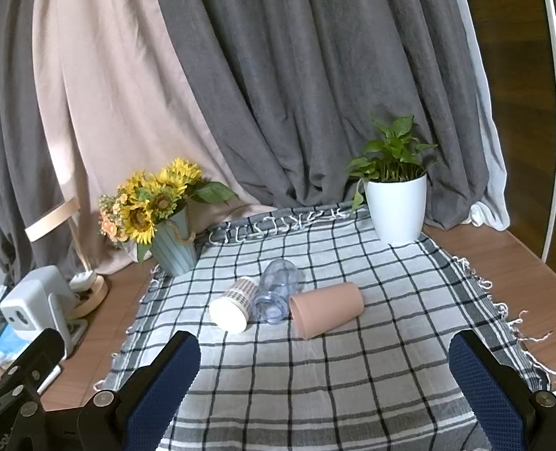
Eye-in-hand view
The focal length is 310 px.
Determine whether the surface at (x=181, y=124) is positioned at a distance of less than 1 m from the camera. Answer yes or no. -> Yes.
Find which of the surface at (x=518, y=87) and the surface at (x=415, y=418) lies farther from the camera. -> surface at (x=518, y=87)
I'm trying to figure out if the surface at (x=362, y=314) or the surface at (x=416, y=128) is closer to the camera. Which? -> surface at (x=362, y=314)
